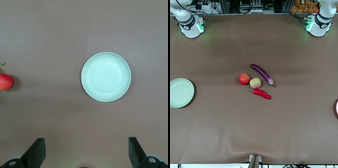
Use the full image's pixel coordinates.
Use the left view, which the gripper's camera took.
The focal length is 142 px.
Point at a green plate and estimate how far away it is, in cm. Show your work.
Position in the image: (106, 76)
Edge pixels: (88, 59), (123, 94)
Size in the image = sqrt((123 - 88)**2 + (94 - 59)**2) = 49 px
Physical size ~ 22.5 cm
Distance from the camera = focal length * physical size / size in the image = 142 * 22.5 / 49 = 65.2 cm
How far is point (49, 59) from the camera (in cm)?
65.9
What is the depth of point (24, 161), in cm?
11.2
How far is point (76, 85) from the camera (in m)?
0.67
